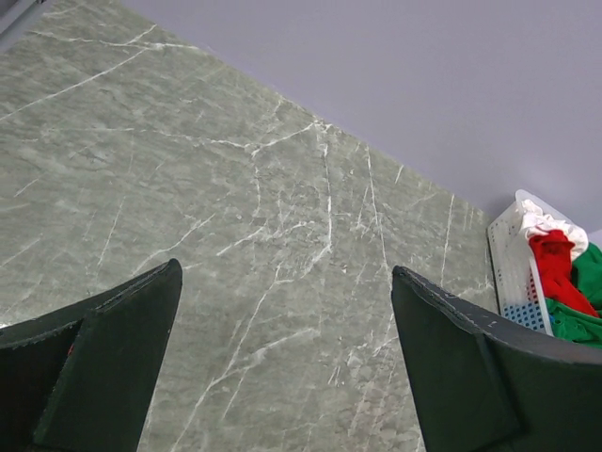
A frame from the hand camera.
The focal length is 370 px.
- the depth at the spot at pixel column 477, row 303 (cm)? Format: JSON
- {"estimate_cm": 68.7}
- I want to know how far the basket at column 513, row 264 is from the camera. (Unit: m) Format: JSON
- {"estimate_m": 0.702}
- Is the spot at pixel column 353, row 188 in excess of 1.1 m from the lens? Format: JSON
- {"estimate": false}
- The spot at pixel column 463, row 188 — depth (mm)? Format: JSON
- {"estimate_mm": 799}
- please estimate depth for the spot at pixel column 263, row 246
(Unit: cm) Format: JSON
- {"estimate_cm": 50.0}
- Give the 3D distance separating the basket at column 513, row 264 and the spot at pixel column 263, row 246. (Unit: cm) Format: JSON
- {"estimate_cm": 50.3}
